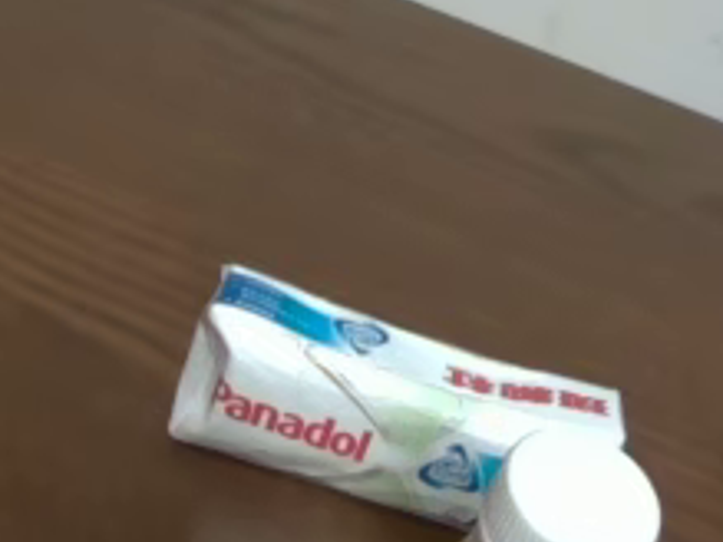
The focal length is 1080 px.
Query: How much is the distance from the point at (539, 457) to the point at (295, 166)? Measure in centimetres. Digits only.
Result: 28.0
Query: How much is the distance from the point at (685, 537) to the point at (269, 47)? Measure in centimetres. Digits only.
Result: 31.1
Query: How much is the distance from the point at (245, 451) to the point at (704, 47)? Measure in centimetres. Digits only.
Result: 39.3
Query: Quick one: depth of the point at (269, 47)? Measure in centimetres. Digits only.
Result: 53.5
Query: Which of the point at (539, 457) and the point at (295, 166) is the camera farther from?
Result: point at (295, 166)
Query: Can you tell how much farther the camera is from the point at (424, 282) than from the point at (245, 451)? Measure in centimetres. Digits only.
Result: 9.7
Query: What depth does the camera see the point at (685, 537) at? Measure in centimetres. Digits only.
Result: 34.8
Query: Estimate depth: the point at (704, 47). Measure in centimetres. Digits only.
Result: 58.8
